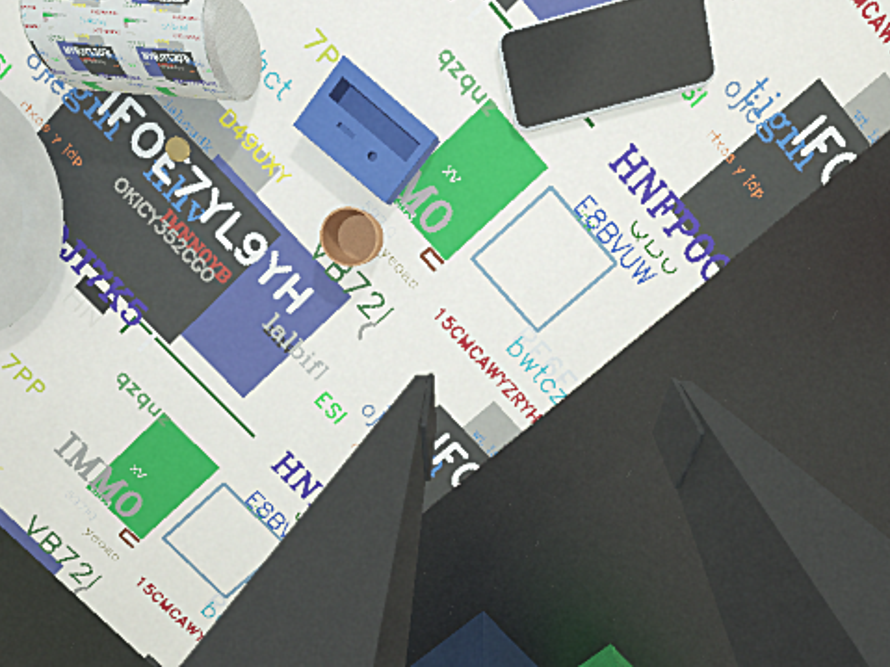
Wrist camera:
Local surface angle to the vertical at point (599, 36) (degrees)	90
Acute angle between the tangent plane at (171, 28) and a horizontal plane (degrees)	7
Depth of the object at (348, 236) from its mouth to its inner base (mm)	28
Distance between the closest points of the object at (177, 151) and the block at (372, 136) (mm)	91
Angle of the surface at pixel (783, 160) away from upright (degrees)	90
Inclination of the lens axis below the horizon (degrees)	77
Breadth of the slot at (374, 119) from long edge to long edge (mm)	17
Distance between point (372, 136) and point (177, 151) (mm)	158
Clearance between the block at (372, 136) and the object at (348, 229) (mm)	13
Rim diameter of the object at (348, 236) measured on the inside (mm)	39
